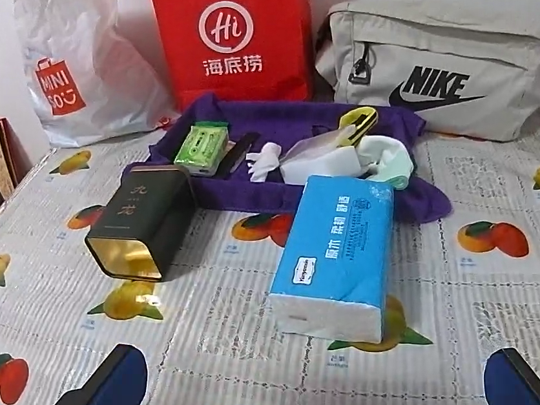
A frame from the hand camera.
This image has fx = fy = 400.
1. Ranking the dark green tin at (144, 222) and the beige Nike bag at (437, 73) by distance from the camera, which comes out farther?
The beige Nike bag.
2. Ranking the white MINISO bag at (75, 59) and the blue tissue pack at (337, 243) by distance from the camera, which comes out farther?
The white MINISO bag.
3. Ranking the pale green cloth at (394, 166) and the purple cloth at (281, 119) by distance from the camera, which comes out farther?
The purple cloth.
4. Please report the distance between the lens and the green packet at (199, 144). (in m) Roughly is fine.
About 0.49m.
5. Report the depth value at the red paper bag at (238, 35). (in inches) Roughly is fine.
About 21in.
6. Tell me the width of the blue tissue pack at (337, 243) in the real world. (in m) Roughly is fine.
About 0.09m.
